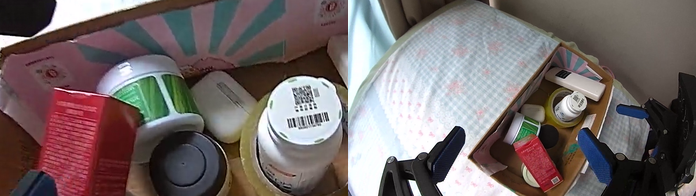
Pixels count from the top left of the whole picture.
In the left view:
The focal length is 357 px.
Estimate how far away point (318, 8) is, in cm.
25.9
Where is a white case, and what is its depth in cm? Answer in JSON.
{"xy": [224, 104], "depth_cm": 28.5}
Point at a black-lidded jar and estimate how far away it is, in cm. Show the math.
Position in the image: (189, 171)
Endpoints: (149, 172), (227, 172)
Apparent size = 227 − 149 = 78 px
Real size ≈ 5.3 cm
Distance from the camera = focal length × real size ÷ apparent size = 357 × 5.3 ÷ 78 = 24.3 cm
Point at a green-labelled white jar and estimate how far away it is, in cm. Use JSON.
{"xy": [154, 93], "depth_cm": 24.3}
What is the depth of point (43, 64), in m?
0.26
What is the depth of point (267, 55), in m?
0.29
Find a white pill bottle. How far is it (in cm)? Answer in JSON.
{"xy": [299, 136], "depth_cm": 17.3}
